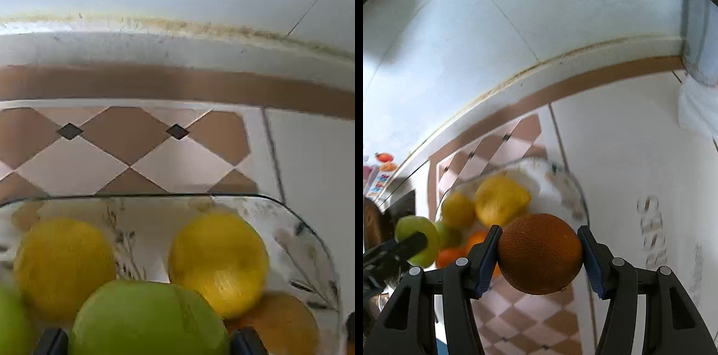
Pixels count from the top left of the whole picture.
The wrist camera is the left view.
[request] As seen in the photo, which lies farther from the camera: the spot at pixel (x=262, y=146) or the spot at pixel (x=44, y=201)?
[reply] The spot at pixel (x=262, y=146)
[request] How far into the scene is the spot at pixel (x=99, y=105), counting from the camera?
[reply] 0.288 m
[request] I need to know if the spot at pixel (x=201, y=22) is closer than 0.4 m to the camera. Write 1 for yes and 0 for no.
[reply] 1
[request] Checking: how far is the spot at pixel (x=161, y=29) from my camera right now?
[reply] 0.280 m
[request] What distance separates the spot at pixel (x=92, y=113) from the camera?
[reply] 0.284 m
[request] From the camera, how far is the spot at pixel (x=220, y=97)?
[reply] 0.325 m
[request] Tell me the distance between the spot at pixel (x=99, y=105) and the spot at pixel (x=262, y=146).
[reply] 0.140 m
